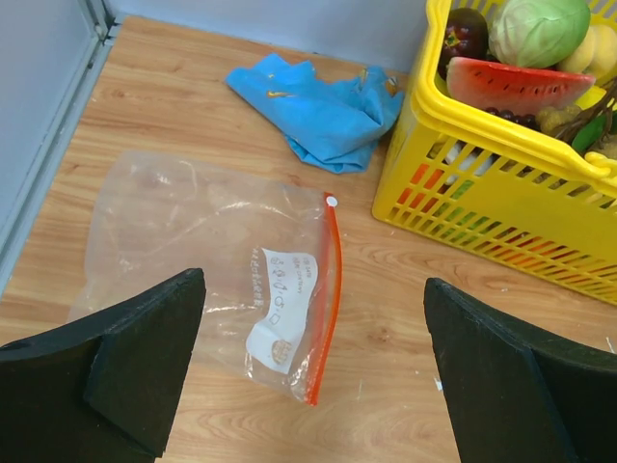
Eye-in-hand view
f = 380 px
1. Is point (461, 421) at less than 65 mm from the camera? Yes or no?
no
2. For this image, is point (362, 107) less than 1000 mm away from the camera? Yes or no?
yes
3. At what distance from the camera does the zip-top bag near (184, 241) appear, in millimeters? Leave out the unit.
446
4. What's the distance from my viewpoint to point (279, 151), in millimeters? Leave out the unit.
519
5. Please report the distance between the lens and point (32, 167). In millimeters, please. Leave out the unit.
453
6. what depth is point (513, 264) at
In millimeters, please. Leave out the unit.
488
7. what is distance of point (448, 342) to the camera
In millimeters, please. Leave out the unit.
120
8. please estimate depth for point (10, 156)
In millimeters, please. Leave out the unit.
433
